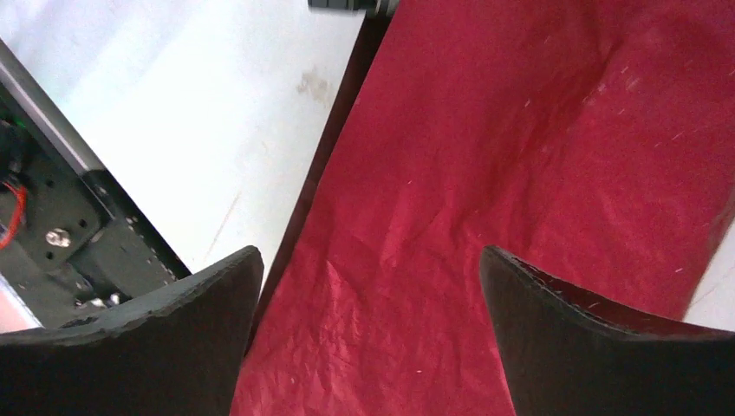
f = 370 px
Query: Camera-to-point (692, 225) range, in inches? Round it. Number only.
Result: 9
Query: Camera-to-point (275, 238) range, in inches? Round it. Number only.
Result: 11
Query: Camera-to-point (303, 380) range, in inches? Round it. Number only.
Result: 11
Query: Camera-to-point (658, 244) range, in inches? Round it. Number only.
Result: 9
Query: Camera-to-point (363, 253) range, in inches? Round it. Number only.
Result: 10
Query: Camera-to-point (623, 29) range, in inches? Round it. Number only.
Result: 9
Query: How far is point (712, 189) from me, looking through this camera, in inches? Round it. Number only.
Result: 9
